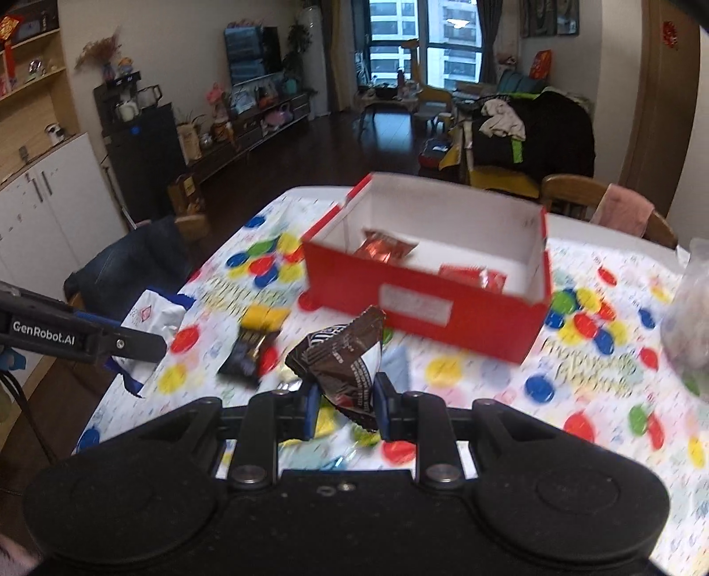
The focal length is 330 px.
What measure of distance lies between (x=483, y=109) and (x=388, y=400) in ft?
7.14

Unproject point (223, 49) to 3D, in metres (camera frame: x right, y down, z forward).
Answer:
(-1.295, -2.614, 2.506)

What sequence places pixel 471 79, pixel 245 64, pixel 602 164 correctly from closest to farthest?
1. pixel 602 164
2. pixel 245 64
3. pixel 471 79

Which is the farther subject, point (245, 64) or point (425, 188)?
point (245, 64)

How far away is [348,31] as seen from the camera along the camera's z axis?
11.689 feet

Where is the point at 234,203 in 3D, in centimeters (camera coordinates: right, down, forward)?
(-87.7, -75.6, 236.0)

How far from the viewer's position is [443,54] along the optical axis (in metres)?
3.58

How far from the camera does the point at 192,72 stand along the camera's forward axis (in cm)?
226.8

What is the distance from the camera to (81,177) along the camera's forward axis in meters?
1.33

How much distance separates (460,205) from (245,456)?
48.7cm

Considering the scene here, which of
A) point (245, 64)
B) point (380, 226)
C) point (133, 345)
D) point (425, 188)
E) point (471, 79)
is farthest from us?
point (471, 79)

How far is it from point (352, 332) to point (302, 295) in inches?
13.35

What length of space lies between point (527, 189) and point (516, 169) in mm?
172

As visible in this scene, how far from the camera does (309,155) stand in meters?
3.00

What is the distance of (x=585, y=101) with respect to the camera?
4.517ft

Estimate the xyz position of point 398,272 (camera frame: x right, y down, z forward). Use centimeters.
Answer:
(5.1, -3.0, 33.5)

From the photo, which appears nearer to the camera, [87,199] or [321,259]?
[321,259]

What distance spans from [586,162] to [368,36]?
4.01m

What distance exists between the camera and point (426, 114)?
351.3 cm

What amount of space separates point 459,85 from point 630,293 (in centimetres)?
446.8

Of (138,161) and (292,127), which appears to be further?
(292,127)

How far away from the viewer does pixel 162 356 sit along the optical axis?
0.19m

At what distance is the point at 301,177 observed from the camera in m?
2.60
